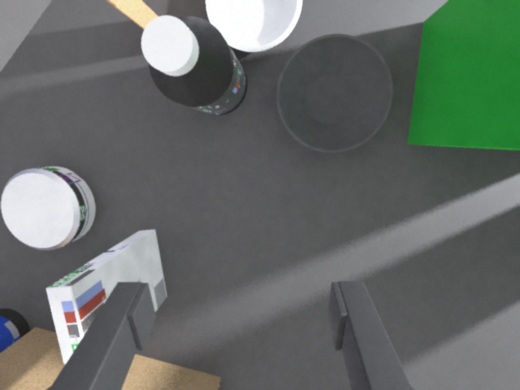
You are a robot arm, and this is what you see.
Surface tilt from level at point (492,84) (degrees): 90
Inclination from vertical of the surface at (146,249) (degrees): 0
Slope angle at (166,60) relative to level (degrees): 0
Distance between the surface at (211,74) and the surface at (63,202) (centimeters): 21
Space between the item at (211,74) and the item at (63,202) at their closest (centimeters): 15
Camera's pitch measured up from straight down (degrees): 11
